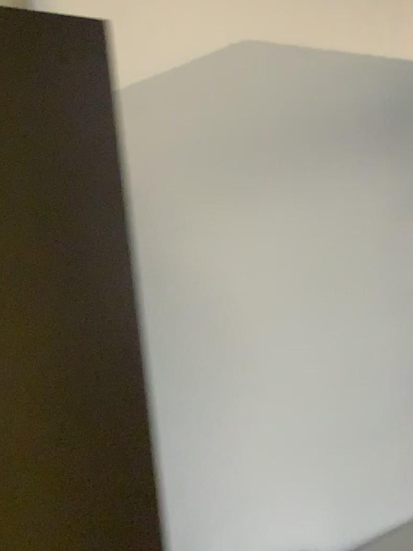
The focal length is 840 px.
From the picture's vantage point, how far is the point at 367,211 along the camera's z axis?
2390 millimetres

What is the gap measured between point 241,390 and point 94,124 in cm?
108

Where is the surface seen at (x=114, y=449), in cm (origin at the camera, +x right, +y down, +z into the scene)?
(-12, 22, 109)

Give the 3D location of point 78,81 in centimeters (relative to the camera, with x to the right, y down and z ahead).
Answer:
(-16, -25, 108)

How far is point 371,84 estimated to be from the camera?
241 cm

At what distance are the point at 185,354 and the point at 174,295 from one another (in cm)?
14

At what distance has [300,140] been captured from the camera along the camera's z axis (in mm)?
2213

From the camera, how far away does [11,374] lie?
3.31 ft

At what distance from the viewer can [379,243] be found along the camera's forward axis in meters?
2.41

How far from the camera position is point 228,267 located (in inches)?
79.8

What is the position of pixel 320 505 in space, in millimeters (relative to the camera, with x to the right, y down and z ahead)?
(295, 594, 2182)

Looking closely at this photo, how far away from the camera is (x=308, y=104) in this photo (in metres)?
2.24

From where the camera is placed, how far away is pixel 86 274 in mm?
1078

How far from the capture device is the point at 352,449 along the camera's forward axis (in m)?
2.28

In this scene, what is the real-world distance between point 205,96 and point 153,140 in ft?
0.67
